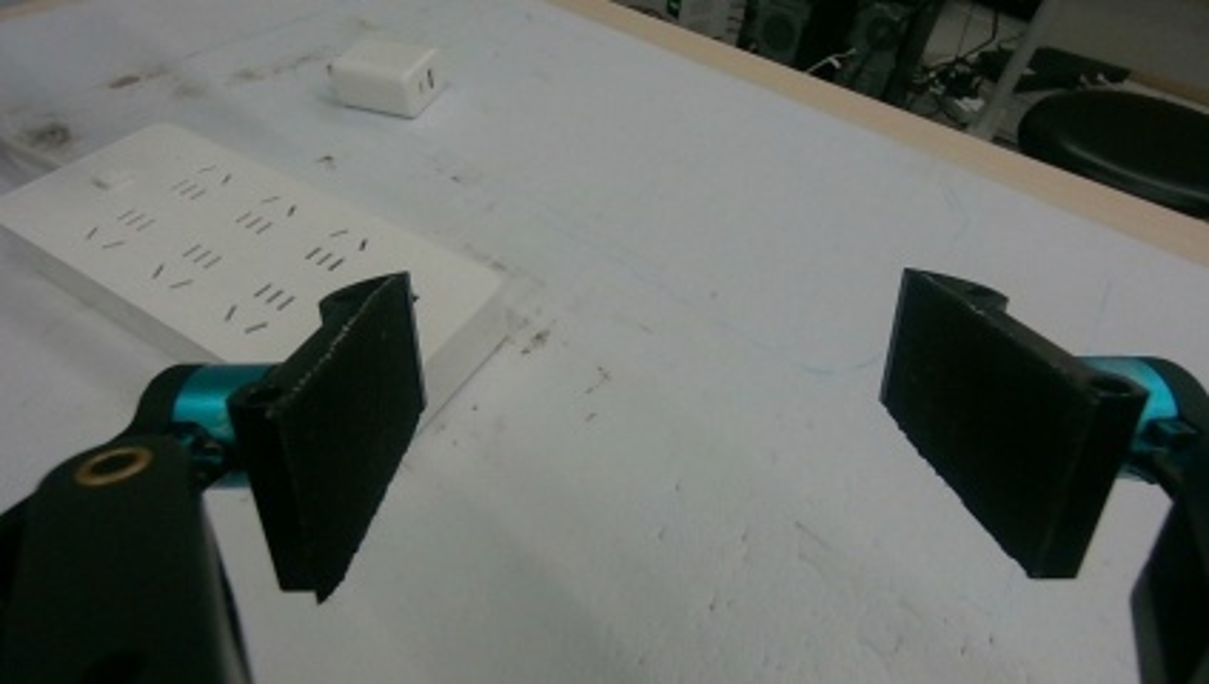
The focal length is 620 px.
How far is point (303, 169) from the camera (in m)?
0.336
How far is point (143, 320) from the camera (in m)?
0.235
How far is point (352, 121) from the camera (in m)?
0.369
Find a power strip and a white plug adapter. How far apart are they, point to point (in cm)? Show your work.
Power strip: at (189, 240), depth ~ 25.1 cm
White plug adapter: at (389, 75), depth ~ 35.8 cm
Difference across the image ~ 12.2 cm
Depth difference = 35.8 - 25.1 = 10.7 cm
Straight-line distance = sqrt(difference across the image**2 + depth difference**2) = sqrt(12.2**2 + 10.7**2) = 16.2 cm
